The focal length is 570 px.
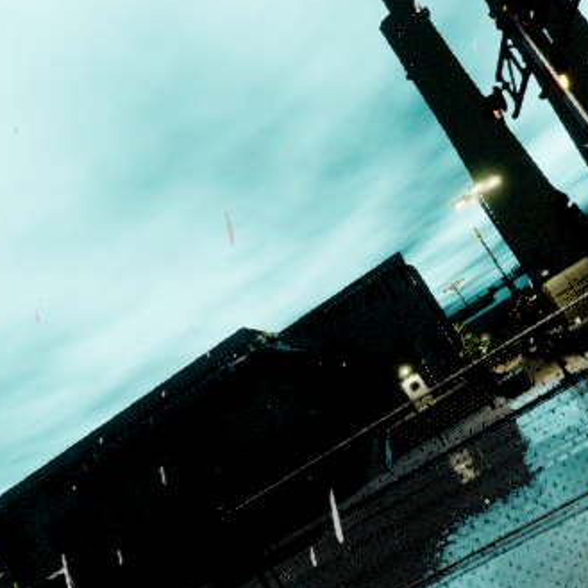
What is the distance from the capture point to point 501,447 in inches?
744

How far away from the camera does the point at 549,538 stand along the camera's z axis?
26.9 feet

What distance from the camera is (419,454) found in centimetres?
2823

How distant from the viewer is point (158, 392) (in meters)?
31.8

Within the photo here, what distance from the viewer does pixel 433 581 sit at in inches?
397

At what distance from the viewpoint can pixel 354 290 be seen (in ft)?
199

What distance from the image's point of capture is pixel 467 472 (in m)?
18.2

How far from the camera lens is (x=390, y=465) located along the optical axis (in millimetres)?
30216

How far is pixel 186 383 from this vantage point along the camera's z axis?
104ft
